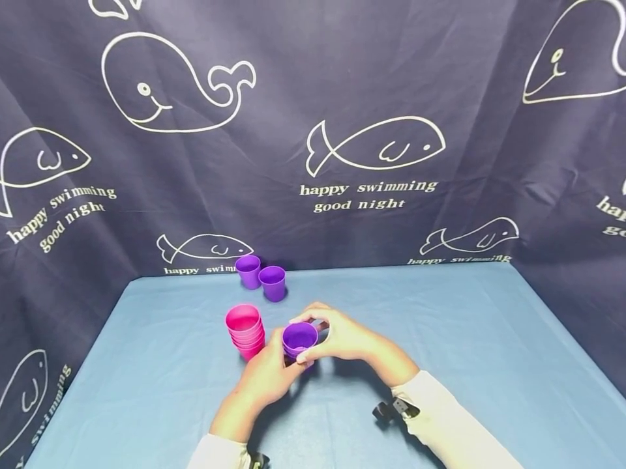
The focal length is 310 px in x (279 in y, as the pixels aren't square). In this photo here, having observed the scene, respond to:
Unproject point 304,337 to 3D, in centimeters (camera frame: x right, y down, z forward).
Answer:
(-1.6, 20.6, 55.1)

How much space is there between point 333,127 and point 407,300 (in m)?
0.462

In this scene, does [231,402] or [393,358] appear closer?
[231,402]

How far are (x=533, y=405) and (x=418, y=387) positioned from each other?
243mm

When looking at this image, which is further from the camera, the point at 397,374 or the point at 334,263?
the point at 334,263

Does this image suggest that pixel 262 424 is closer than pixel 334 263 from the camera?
Yes

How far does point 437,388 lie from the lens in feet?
1.483

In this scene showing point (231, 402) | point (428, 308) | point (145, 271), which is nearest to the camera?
point (231, 402)

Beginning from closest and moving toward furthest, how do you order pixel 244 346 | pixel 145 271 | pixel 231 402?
pixel 231 402
pixel 244 346
pixel 145 271

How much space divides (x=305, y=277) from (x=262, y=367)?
345 millimetres

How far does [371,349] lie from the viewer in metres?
0.490

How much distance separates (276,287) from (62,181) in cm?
50.2

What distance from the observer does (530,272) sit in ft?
2.468

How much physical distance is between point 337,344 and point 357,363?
13.3cm

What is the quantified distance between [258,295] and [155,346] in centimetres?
24.9

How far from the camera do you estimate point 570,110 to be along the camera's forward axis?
564 millimetres

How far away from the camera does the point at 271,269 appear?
69.4 centimetres

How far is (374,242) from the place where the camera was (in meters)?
0.733

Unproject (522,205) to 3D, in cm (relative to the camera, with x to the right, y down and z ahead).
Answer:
(44.9, -7.0, 69.4)

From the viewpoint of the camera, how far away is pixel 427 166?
56.5 cm

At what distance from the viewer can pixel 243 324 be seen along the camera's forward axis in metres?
0.523

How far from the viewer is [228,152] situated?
0.522 meters

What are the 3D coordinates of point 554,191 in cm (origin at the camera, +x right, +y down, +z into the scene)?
(47.6, -9.5, 64.3)
